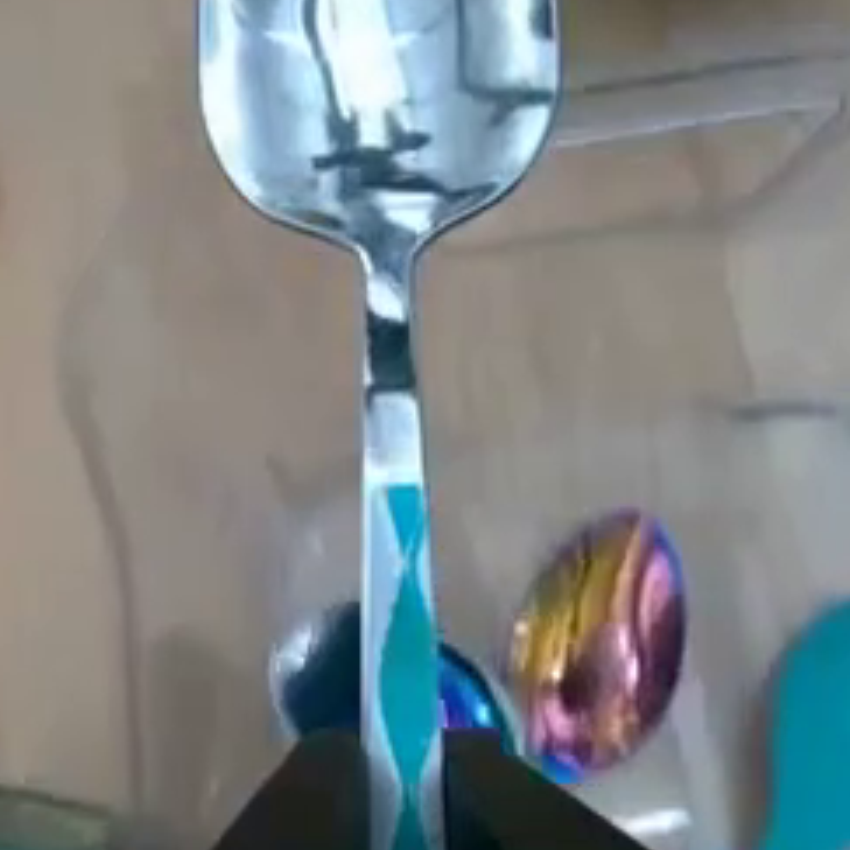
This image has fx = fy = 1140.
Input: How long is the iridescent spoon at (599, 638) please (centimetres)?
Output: ~5.2 centimetres
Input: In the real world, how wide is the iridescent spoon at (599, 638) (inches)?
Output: ~1.4 inches
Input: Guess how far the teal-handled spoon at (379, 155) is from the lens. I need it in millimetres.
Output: ~110 millimetres
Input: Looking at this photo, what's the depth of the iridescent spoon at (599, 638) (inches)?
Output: ~9.0 inches
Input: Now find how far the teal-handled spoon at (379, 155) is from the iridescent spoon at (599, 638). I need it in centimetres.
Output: ~14.1 centimetres
